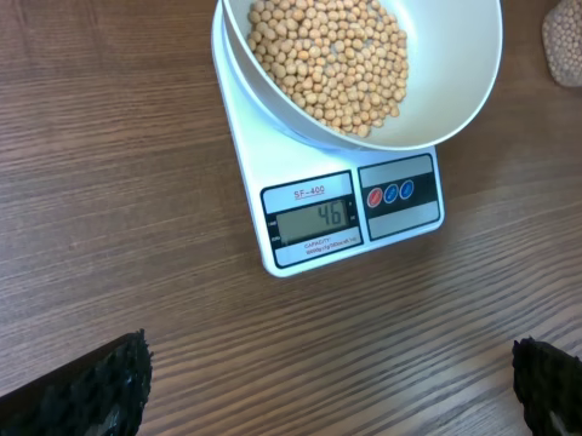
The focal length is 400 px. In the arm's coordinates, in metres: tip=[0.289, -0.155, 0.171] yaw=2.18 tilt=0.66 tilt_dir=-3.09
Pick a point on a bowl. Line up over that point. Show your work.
Bowl: at (452, 28)
Where the gripper would land: (236, 290)
Offset right in the image ≈ 0.124 m
Offset up in the image ≈ 0.176 m
Image right, in the arm's axes = (cos(yaw), sin(yaw)) = (cos(2.18), sin(2.18)) = (-0.572, 0.820)
Image up, in the arm's axes = (-sin(yaw), cos(yaw)) = (-0.820, -0.572)
Move = offset right × image right + offset up × image up = 0.124 × (-0.572, 0.820) + 0.176 × (-0.820, -0.572) = (-0.215, 0.001) m
New position = tip + move = (0.289, -0.155) + (-0.215, 0.001) = (0.074, -0.154) m
Distance to move = √((-0.215)² + 0.001²) = 0.215 m
Lined up before the move (within 0.02 m)? 0.215 ≥ 0.02, so no
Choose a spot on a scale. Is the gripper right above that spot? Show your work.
Scale: at (342, 201)
Where the gripper would land: (236, 290)
Offset right in the image ≈ 0.068 m
Offset up in the image ≈ 0.062 m
Image right, in the arm's axes = (cos(yaw), sin(yaw)) = (cos(2.18), sin(2.18)) = (-0.572, 0.820)
Image up, in the arm's axes = (-sin(yaw), cos(yaw)) = (-0.820, -0.572)
Move = offset right × image right + offset up × image up = 0.068 × (-0.572, 0.820) + 0.062 × (-0.820, -0.572) = (-0.090, 0.020) m
New position = tip + move = (0.289, -0.155) + (-0.090, 0.020) = (0.199, -0.135) m
Distance to move = √((-0.090)² + 0.020²) = 0.092 m
Lined up (within 0.02 m)? 0.092 ≥ 0.02, so no
